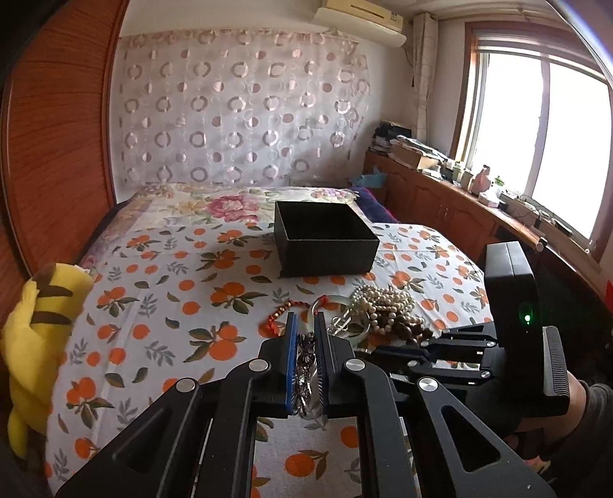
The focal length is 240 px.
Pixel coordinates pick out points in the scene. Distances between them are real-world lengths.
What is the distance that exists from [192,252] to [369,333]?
268mm

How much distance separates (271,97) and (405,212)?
146.9cm

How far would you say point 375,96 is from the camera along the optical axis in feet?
5.929

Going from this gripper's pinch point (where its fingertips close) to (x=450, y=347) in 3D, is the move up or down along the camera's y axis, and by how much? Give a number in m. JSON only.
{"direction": "down", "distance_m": 0.040}

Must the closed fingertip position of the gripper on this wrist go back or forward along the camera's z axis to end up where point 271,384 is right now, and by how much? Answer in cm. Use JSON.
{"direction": "back", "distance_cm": 6.1}

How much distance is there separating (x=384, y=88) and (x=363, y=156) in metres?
0.781

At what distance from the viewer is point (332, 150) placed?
6.634ft

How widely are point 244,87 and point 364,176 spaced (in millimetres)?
1270

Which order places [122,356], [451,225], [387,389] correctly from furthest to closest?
[451,225] → [122,356] → [387,389]

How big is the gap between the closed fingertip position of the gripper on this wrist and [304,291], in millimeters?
159

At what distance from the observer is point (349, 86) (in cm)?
169.1

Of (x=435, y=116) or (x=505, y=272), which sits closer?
(x=505, y=272)

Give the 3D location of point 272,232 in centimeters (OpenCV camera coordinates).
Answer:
(-5.7, -4.8, 40.0)

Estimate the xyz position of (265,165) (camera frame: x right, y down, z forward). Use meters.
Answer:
(-0.364, -0.857, 1.977)

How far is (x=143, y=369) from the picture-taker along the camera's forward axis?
16.4cm

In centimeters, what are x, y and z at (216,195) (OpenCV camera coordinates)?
(-49.5, -35.7, 119.9)

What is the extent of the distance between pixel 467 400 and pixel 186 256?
1.175 ft

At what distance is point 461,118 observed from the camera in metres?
1.384

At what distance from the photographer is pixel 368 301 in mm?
269

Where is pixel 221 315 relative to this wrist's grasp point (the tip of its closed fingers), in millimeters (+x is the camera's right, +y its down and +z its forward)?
(-91, 24, 109)

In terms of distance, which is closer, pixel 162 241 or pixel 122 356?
pixel 122 356

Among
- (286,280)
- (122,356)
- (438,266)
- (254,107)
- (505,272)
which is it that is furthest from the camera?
(254,107)

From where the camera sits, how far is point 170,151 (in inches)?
63.80

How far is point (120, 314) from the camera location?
0.676 feet

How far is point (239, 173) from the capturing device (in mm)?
1947

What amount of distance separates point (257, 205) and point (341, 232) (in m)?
0.832

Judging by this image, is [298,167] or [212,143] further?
[298,167]
